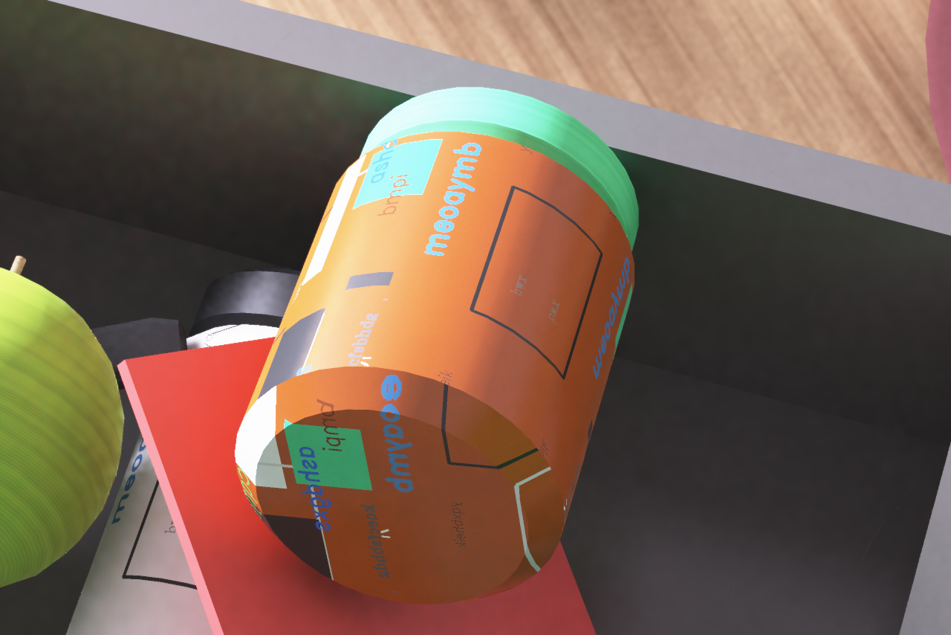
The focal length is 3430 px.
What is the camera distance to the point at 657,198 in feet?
2.519

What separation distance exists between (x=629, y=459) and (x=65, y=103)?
0.163m

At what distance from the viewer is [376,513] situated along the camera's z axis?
0.699 metres

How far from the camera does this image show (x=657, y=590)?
0.834m

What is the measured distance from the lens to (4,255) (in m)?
0.874

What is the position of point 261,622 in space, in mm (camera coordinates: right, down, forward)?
(-45, 64, 717)

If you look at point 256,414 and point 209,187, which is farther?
point 209,187

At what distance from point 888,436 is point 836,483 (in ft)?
0.059

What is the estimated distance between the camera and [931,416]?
0.833m

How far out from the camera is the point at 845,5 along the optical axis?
2.950ft

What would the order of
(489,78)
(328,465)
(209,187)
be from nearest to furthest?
(328,465)
(489,78)
(209,187)

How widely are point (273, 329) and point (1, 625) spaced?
0.359ft

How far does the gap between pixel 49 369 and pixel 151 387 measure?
0.024m

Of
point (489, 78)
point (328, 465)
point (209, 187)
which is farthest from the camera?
point (209, 187)

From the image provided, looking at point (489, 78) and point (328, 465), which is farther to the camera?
point (489, 78)

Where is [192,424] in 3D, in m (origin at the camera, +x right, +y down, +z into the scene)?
(-0.060, 0.023, 0.727)

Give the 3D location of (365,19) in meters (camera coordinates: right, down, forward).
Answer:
(-0.029, -0.078, 0.902)

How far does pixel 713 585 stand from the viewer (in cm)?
83.4

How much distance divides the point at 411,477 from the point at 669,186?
0.359ft

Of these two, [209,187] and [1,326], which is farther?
[209,187]

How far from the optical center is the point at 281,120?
2.593 ft

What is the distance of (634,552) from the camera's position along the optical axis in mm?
838

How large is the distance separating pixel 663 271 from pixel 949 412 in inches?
3.21
